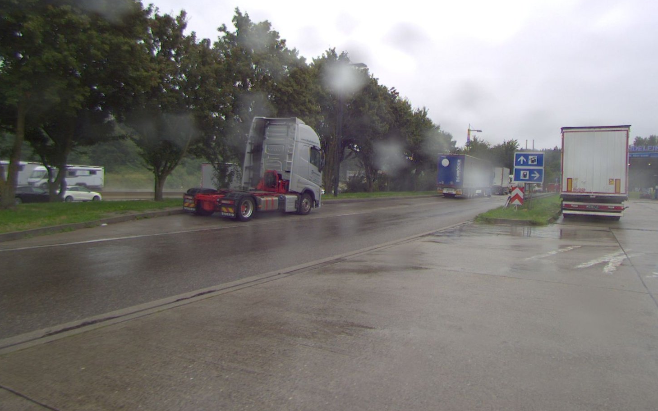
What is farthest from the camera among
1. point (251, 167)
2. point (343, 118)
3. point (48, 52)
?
point (343, 118)

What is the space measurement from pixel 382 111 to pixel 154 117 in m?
18.0

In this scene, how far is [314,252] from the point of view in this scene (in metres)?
8.94

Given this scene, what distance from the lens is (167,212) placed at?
1580 cm

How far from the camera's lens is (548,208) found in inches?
867

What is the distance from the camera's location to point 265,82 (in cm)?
2127

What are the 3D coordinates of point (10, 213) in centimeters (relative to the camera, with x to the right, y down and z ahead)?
(-847, 20, 1230)

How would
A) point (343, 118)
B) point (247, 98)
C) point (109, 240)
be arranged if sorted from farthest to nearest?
point (343, 118) > point (247, 98) > point (109, 240)

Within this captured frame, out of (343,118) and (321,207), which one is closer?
(321,207)

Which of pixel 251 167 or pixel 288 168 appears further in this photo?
pixel 251 167

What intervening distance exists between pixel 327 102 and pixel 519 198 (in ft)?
48.6

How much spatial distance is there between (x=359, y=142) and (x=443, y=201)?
1194cm

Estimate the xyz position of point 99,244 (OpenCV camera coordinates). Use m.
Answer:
(-4.82, 0.77, 9.65)

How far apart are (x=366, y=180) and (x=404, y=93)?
14.1m

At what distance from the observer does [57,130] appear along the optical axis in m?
17.7

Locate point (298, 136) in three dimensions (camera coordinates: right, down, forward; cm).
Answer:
(-125, -276, 1841)

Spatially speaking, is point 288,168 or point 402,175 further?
point 402,175

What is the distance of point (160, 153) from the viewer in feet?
63.9

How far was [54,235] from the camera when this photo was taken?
34.9 ft

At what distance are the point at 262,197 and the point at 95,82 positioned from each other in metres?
6.57

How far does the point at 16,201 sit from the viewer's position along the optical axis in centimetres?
1578

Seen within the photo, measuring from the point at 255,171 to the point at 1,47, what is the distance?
9256 millimetres

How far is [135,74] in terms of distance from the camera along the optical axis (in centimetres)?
1494
